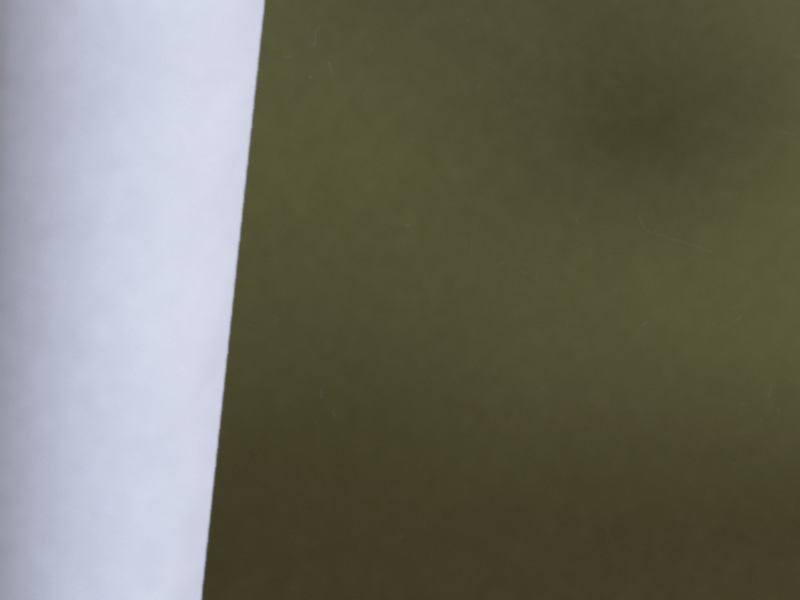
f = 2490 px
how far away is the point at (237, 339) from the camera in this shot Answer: 1.29 m
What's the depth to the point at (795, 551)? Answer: 1.42 m
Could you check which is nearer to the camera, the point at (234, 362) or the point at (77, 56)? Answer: the point at (77, 56)
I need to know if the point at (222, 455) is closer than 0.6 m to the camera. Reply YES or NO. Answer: NO
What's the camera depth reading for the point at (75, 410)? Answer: 0.65 m
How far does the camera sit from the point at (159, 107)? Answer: 0.59 m
